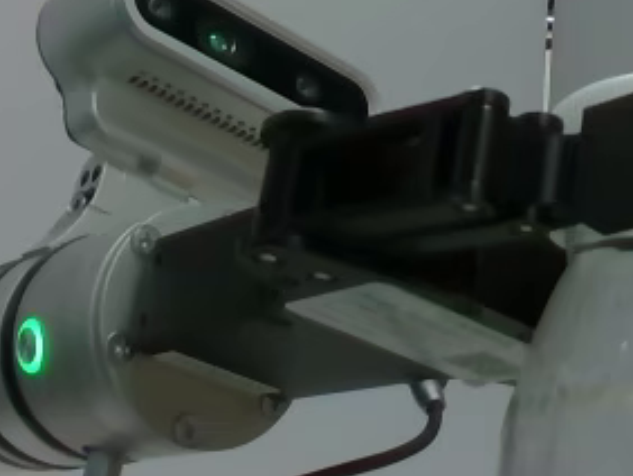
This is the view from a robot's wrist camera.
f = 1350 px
**Nearer to camera: pixel (306, 95), or pixel (7, 218)?**
pixel (306, 95)

**Nearer to camera: pixel (122, 324), or pixel (306, 429)?**
pixel (122, 324)

**is pixel (23, 3) further away than 2000 mm from cam
Reply YES or NO.**
NO

